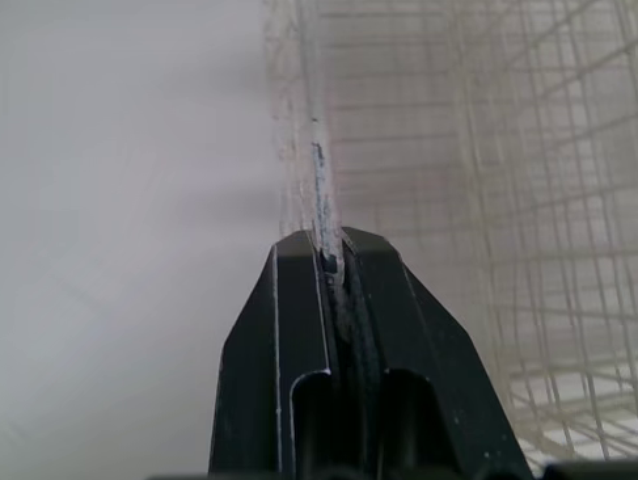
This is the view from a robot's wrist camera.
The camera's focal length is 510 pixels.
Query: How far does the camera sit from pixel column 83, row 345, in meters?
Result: 0.167 meters
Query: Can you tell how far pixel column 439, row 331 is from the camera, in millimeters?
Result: 68 millimeters
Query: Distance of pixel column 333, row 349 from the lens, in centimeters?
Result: 6.6 centimeters
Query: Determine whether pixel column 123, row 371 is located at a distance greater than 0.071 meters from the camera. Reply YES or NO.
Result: YES
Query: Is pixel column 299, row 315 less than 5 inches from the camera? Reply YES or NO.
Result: YES
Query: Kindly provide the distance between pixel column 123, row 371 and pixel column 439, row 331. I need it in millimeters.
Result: 135 millimeters
